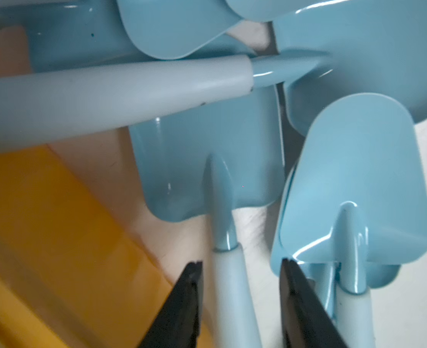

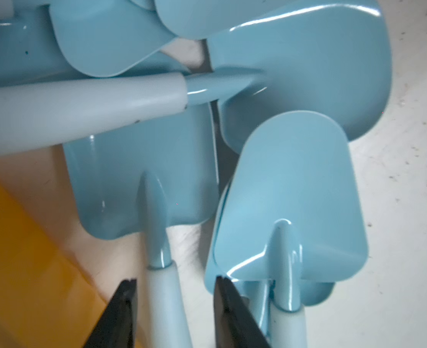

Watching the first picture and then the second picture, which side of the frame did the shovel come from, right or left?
right
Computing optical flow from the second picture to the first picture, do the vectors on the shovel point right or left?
right
